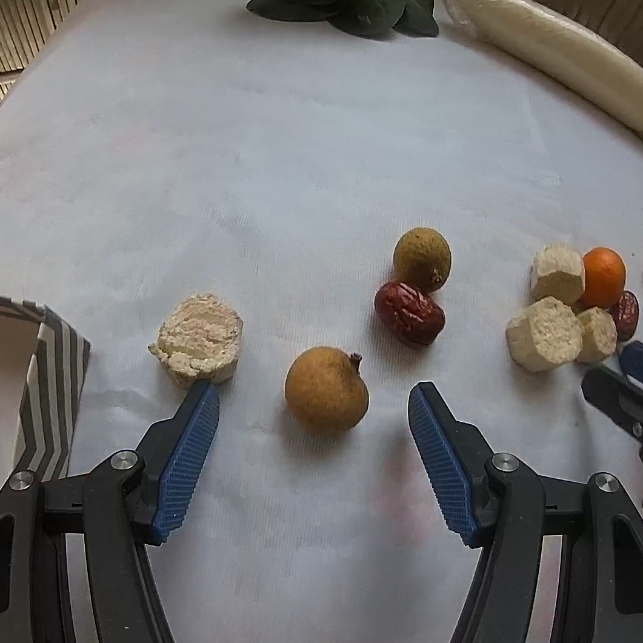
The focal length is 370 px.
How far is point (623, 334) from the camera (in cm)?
14.5
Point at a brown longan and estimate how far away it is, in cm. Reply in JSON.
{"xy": [326, 388], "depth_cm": 10.5}
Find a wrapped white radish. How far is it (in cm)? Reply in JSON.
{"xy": [566, 58], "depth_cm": 22.3}
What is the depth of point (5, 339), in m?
0.112
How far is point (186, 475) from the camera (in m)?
0.085
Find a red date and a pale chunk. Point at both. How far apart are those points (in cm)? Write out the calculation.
Red date: at (408, 314), depth ≈ 12.7 cm
Pale chunk: at (197, 337), depth ≈ 11.6 cm
Gap in the image plane ≈ 7.1 cm
Depth gap = 12.7 - 11.6 = 1.1 cm
Total distance = sqrt(gap in the image plane^2 + depth gap^2) = sqrt(7.1^2 + 1.1^2) = 7.2 cm
